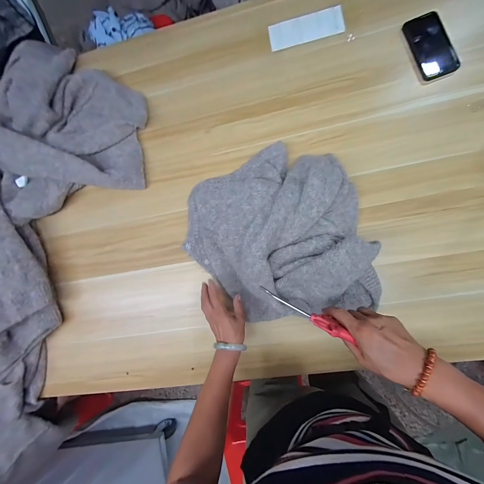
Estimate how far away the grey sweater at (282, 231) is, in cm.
49.0
